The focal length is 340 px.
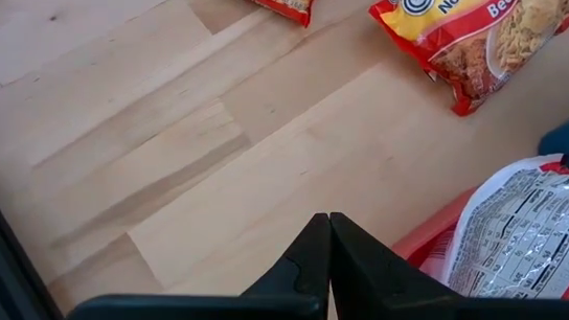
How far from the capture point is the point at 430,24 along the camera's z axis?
0.802 feet

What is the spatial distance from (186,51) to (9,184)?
0.155 meters

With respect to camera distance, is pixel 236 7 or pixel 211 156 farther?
pixel 236 7

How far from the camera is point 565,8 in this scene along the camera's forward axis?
0.237 metres

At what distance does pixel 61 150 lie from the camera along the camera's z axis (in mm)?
243

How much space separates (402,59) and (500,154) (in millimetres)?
112

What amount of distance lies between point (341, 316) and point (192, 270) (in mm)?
169

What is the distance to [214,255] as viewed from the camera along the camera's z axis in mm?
234

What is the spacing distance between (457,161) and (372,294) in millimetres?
239

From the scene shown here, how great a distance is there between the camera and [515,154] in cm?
27.0

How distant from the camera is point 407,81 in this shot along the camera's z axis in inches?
10.92

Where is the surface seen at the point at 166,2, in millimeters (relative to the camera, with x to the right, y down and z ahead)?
(-95, -127, 277)

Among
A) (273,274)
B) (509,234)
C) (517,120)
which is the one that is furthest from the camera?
(517,120)

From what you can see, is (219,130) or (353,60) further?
(353,60)

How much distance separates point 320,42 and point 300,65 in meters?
0.027

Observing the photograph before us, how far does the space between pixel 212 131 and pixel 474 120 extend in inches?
8.31

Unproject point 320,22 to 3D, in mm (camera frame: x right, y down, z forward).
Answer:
(30, -115, 284)

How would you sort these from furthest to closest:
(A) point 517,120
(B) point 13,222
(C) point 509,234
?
(A) point 517,120 > (B) point 13,222 > (C) point 509,234

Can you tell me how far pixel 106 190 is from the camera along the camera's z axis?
0.784 feet

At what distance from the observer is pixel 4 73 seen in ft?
0.831

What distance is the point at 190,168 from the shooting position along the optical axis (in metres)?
0.247

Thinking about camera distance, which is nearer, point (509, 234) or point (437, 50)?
point (509, 234)

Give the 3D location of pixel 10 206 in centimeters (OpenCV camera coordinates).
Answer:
(-18.5, 3.2, 23.2)
